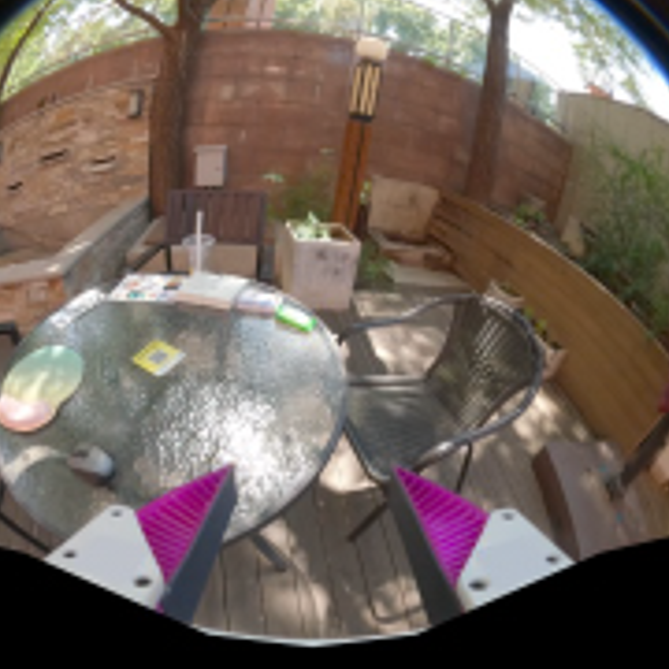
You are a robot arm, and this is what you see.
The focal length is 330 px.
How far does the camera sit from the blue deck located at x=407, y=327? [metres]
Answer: The camera can't see the blue deck from here.
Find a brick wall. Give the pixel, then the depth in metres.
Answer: x=250, y=105, 2.73 metres
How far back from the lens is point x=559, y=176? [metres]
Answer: 3.79 metres.
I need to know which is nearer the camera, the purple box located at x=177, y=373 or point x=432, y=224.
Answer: I don't see the purple box anywhere in the frame.
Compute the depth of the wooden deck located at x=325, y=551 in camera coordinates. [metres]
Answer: 0.95 metres.
